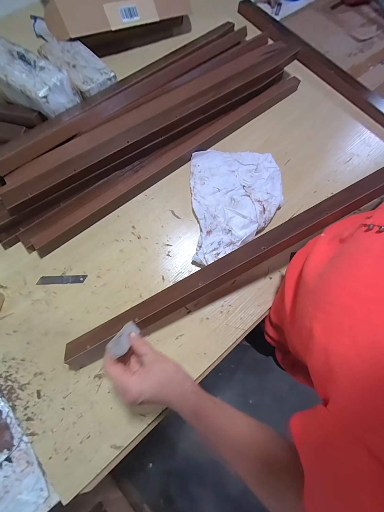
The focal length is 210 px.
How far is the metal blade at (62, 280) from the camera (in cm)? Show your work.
Edge pixels: (37, 280), (86, 279)
Actual span: about 10.2 cm
Apparent span = sqrt((86 - 37)^2 + (280 - 279)^2) = 49 px
Distance from the camera = focal length * actual span / apparent span = 210 * 10.2 / 49 = 43.7 cm
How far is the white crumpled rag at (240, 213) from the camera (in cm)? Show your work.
Edge pixels: (207, 150), (207, 265)
Actual span: about 26.7 cm
Apparent span = 265 - 150 = 115 px
Distance from the camera = focal length * actual span / apparent span = 210 * 26.7 / 115 = 48.8 cm
